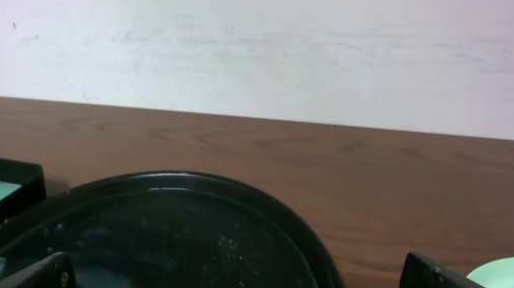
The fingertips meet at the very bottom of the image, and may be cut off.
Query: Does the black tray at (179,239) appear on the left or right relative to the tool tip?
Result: left
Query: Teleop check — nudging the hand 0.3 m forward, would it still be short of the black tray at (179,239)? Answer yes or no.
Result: no
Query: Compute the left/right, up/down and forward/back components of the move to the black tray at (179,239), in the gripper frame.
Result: left by 0.056 m; down by 0.145 m; forward by 0.204 m
